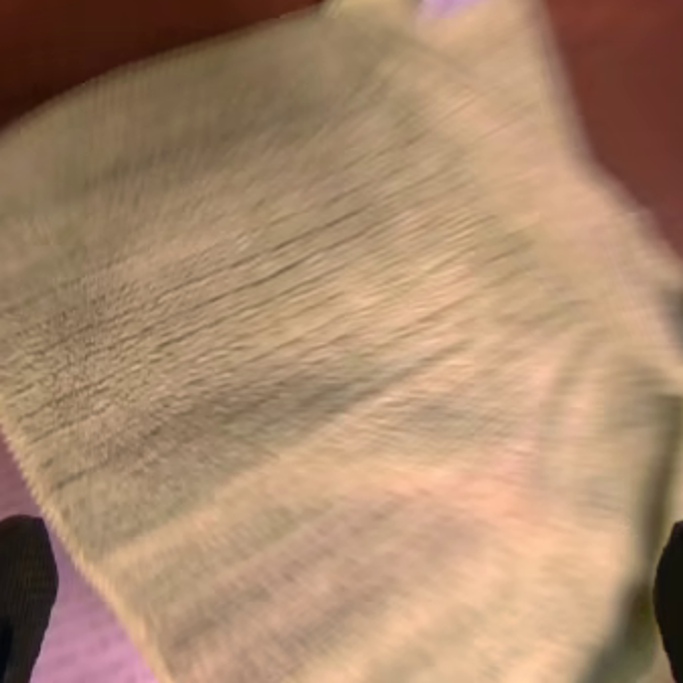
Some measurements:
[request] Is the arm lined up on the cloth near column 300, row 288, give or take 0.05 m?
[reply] Yes.
